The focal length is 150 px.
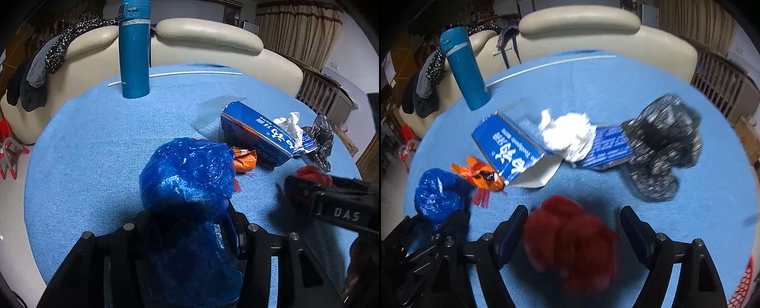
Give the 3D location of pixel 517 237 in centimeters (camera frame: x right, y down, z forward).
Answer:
(-3.8, 4.9, 8.5)

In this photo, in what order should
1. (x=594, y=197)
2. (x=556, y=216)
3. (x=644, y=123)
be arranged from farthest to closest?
(x=594, y=197) > (x=644, y=123) > (x=556, y=216)

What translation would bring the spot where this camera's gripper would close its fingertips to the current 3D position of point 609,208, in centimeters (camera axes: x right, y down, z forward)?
(3.4, 0.4, 0.3)

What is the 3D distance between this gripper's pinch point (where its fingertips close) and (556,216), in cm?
3.7

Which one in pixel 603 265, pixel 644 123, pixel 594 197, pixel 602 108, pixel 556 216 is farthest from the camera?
pixel 602 108

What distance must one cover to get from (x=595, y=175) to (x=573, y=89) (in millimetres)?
205

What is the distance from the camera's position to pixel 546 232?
0.283 ft

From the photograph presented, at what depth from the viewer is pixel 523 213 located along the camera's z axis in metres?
0.099

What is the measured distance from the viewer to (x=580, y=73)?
0.327 m

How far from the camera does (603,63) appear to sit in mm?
385

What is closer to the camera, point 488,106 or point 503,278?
point 503,278

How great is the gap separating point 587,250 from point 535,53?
2.333 ft

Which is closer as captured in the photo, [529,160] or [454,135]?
[529,160]

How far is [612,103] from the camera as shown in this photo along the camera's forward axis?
0.758ft

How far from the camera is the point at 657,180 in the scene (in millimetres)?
119

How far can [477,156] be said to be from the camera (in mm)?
183

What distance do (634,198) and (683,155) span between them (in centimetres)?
7.4

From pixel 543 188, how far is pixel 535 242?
70 millimetres

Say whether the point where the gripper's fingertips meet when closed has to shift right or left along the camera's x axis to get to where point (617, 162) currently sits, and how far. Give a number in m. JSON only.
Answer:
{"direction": "right", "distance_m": 0.039}

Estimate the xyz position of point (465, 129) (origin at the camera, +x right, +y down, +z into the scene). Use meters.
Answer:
(-0.221, -0.076, 0.231)

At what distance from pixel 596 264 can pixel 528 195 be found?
0.099 meters

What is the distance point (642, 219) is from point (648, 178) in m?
0.040

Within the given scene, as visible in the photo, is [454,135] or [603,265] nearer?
[603,265]

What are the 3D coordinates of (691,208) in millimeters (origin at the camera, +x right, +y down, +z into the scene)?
(135, 47, 119)

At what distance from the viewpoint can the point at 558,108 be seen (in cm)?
23.1

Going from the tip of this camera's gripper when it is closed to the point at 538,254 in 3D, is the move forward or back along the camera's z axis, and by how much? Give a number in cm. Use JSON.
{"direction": "back", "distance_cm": 4.9}

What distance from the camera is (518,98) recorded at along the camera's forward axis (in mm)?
269
